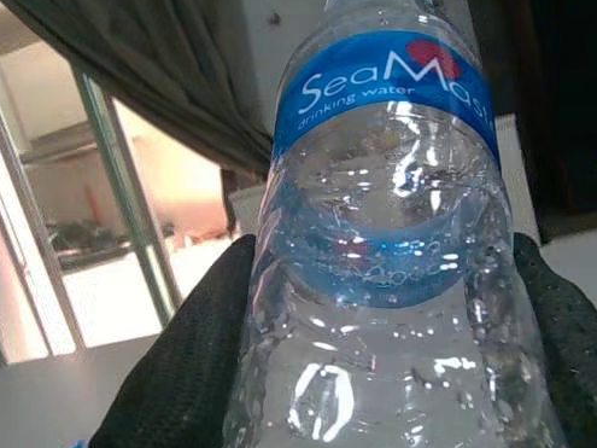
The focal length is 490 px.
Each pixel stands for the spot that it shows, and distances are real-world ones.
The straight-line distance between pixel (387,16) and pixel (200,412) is 8.5 centimetres.
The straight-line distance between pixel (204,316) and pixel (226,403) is 1.4 centimetres.
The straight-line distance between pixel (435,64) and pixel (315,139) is 2.8 centimetres.
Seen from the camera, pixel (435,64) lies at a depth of 9.3 centimetres.
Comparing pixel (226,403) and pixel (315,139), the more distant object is pixel (315,139).
